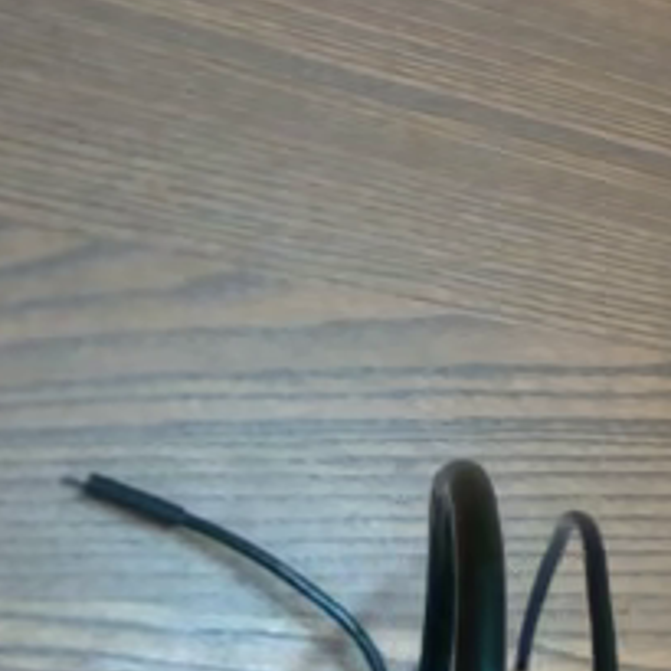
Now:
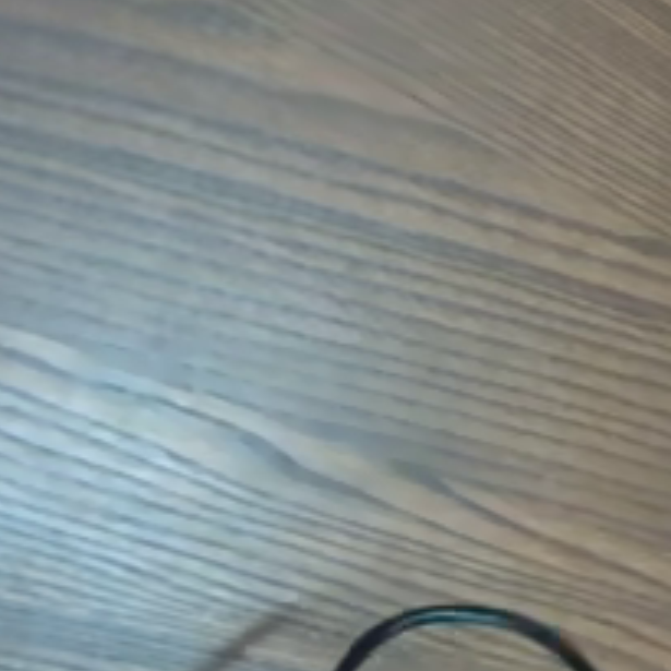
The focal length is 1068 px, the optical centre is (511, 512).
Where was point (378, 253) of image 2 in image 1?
[421, 447]
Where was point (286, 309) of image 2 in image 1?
[349, 520]
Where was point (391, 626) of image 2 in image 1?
out of view
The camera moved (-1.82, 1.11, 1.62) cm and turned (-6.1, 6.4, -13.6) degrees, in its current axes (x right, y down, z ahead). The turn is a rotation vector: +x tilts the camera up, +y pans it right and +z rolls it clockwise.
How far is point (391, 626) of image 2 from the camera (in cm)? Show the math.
Same point in image 1: out of view, so can't triangulate
Depth by eye ≈ 35.5 cm
